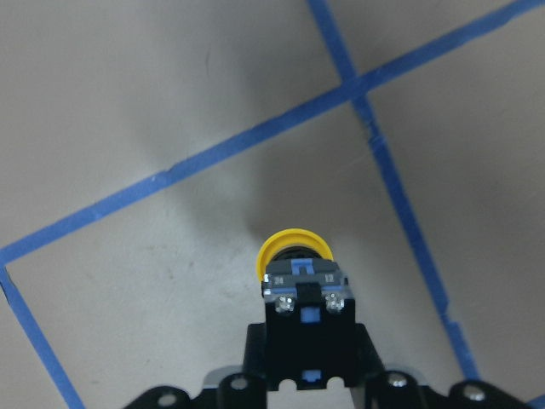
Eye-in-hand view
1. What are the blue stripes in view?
They look like strips of blue tape stuck down to form a grid.
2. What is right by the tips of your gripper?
A round object with a yellow rim is right by the gripper's tips.
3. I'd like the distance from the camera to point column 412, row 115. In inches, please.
Roughly 9.1 in
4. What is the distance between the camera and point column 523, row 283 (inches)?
Roughly 9.8 in
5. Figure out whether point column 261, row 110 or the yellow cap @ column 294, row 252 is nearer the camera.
The yellow cap @ column 294, row 252
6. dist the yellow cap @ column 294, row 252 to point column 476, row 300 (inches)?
Roughly 5.5 in
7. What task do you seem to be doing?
Picking up or placing a round yellow-rimmed object
